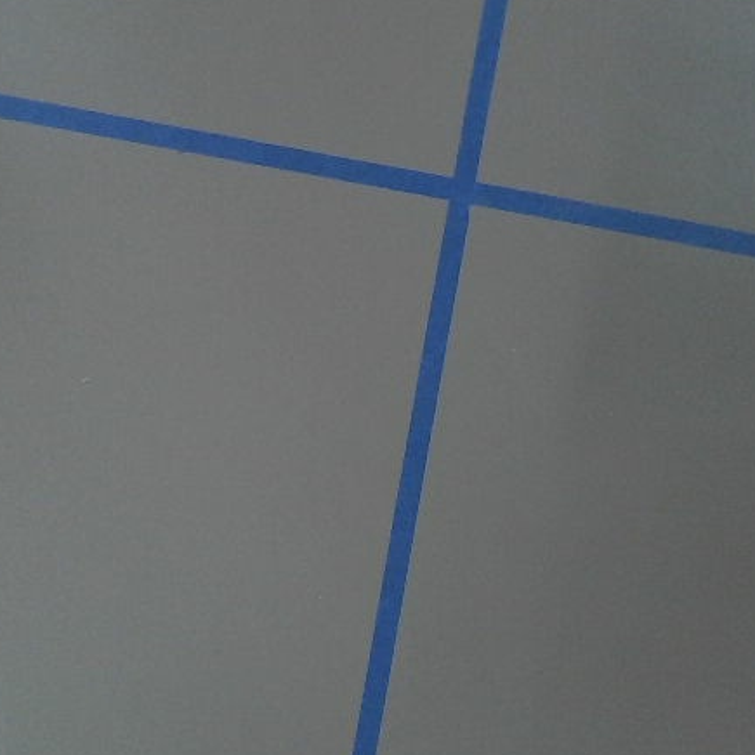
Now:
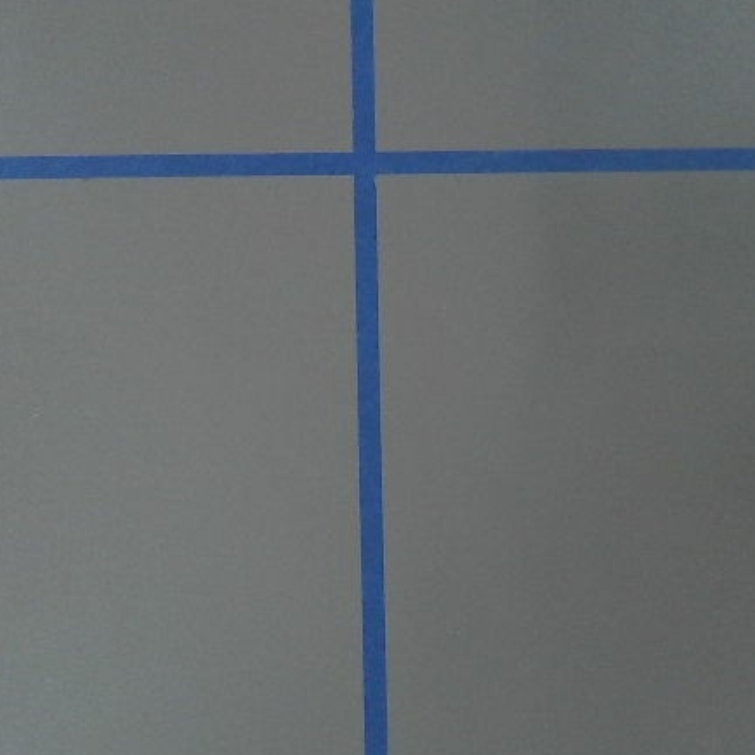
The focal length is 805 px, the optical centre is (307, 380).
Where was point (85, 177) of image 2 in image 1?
[182, 150]
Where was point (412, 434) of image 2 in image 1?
[456, 470]
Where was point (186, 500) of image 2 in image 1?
[219, 492]
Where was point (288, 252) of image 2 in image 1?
[369, 265]
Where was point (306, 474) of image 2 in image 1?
[343, 490]
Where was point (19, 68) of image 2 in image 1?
[137, 28]
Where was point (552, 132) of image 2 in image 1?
[653, 198]
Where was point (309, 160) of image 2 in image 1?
[408, 177]
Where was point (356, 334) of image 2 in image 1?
[420, 359]
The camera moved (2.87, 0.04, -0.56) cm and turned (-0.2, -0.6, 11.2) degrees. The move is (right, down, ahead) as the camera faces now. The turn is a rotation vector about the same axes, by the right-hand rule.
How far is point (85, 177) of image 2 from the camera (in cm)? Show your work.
Same point in image 1: (182, 150)
Lens distortion: small
Without the rotation = (182, 150) rotated by (0.2, 0.6, -11.2) degrees = (148, 175)
Shift in x = 148 − 85 = 63 px
Pixels from centre = 148 − 307 = -159 px
Depth = (focal length × move right − pixels from centre × move ahead) / shift = (805 × 2.87 − (-159) × (-0.56)) / 63 = (2310.35 − 89.04) / 63 = 2221.31 / 63 = 35.3 cm
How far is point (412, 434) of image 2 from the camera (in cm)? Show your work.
Same point in image 1: (456, 470)
Lens distortion: small
Without the rotation = (456, 470) rotated by (0.2, 0.6, -11.2) degrees = (479, 436)
Shift in x = 479 − 412 = 67 px
Pixels from centre = 479 − 307 = 172 px
Depth = (focal length × move right − pixels from centre × move ahead) / shift = (805 × 2.87 − 172 × (-0.56)) / 67 = (2310.35 − (-96.32)) / 67 = 2406.67 / 67 = 35.9 cm
